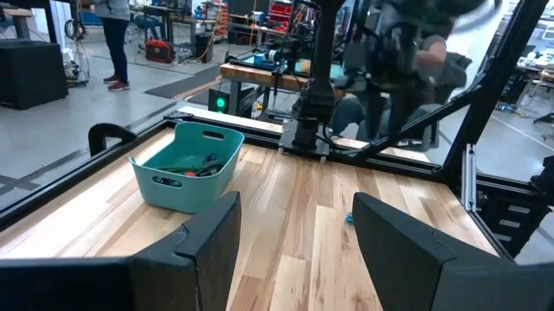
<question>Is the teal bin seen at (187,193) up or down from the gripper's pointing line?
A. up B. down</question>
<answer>B</answer>
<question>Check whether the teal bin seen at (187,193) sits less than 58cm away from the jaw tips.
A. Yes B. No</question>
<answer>A</answer>
